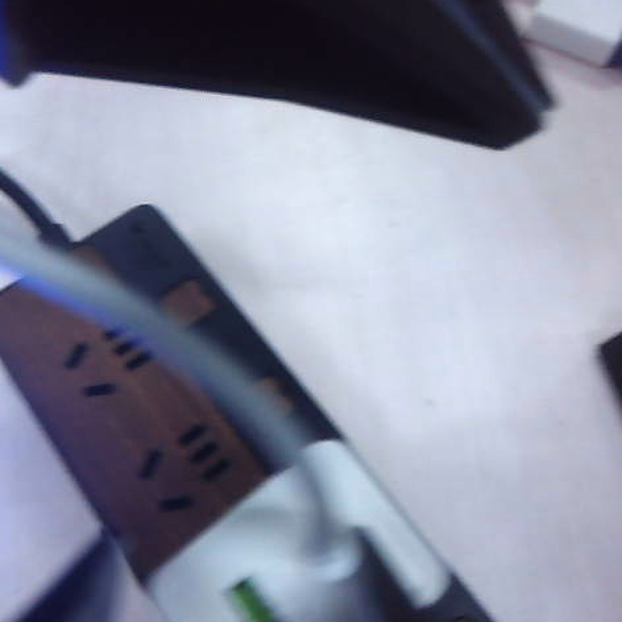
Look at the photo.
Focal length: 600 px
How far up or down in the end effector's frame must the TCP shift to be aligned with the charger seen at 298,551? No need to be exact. Down: 2 inches.
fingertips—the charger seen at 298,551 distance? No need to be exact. 3 inches.
